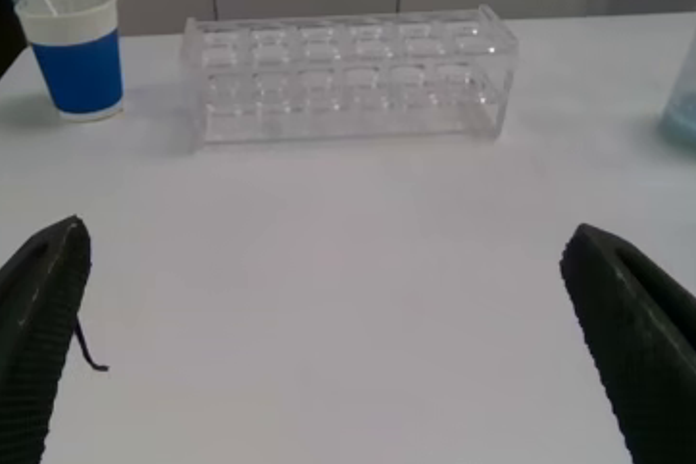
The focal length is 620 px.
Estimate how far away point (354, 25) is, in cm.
48.0
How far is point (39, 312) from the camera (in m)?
0.093
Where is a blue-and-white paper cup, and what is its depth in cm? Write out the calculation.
Position in the image: (72, 35)
Endpoints: (34, 56), (119, 50)
Apparent size = √((119 − 34)² + (56 − 50)²) = 85 px
Real size ≈ 6.6 cm
Distance = focal length × real size / apparent size = 620 × 6.6 / 85 = 48.1 cm
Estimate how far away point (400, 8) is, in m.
1.340
